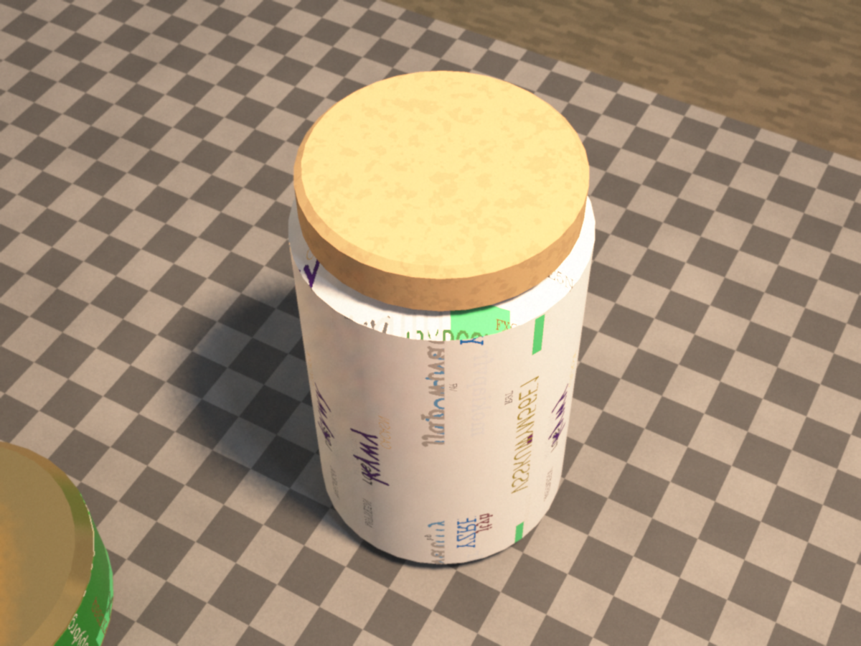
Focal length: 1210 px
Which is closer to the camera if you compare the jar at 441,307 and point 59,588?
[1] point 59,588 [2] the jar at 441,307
[2] the jar at 441,307
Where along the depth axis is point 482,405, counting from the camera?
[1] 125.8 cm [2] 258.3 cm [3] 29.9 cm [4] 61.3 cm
[3] 29.9 cm
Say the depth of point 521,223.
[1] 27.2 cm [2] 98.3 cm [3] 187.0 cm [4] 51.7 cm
[1] 27.2 cm
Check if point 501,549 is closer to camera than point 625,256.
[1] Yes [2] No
[1] Yes
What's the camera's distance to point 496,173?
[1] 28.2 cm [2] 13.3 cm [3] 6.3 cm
[1] 28.2 cm
